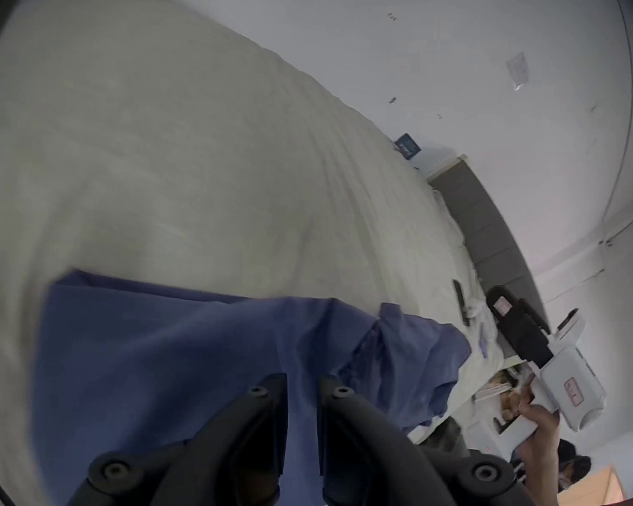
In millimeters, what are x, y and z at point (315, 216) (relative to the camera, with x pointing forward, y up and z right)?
(288, 43, -1)

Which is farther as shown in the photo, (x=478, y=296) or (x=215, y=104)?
(x=478, y=296)

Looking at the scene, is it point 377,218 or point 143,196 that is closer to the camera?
point 143,196

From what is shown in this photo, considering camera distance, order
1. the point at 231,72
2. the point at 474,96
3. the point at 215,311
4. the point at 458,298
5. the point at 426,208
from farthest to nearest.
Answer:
the point at 474,96, the point at 426,208, the point at 458,298, the point at 231,72, the point at 215,311

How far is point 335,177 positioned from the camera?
38.6cm

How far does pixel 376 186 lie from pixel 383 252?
0.21 metres

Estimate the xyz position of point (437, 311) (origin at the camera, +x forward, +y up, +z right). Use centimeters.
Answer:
(47.9, -12.3, 26.6)

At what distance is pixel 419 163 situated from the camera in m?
1.43

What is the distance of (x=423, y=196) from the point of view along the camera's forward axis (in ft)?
3.24

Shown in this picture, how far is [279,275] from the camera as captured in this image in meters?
0.20

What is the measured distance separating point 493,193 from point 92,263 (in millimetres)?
2371

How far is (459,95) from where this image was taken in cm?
100.6

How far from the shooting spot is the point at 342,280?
267 millimetres

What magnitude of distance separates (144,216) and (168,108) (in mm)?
146

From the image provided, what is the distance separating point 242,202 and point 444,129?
4.837 ft

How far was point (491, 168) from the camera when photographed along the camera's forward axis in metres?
1.47

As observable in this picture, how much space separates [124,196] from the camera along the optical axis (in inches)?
5.11

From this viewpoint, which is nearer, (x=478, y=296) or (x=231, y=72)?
(x=231, y=72)

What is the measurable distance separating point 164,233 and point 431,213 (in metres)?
0.98

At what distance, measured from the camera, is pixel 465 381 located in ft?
1.58

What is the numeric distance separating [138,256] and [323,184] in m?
0.27

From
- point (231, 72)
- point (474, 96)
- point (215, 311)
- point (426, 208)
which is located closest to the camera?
point (215, 311)

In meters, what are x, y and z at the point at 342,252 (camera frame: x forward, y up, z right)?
(0.293, 0.001, 0.031)
